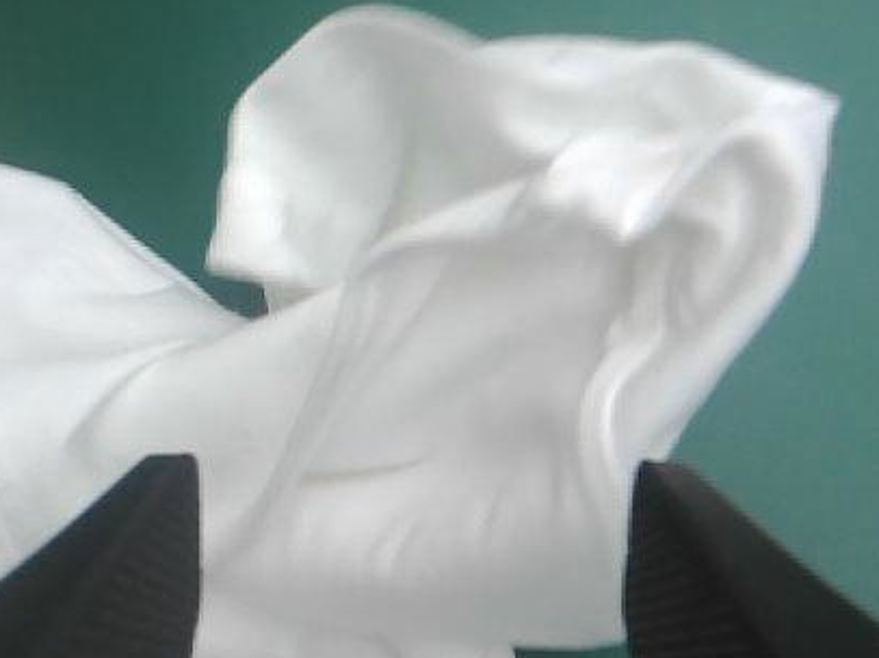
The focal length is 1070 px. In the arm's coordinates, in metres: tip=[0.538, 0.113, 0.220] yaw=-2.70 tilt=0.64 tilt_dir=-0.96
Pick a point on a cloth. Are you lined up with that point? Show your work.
Cloth: at (518, 247)
Going straight down, the gripper lands at: (465, 540)
Error right in the image ≈ 0.012 m
Error up in the image ≈ 0.058 m
Image right, in the arm's axes = (cos(yaw), sin(yaw)) = (cos(-2.70), sin(-2.70)) = (-0.904, -0.427)
Image up, in the arm's axes = (-sin(yaw), cos(yaw)) = (0.427, -0.904)
Move = error right × image right + error up × image up = 0.012 × (-0.904, -0.427) + 0.058 × (0.427, -0.904) = (0.014, -0.058) m
New position = tip + move = (0.538, 0.113) + (0.014, -0.058) = (0.552, 0.055) m
Length of the move = √(0.014² + (-0.058)²) = 0.060 m
Lined up (within 0.02 m)? 0.060 ≥ 0.02, so no
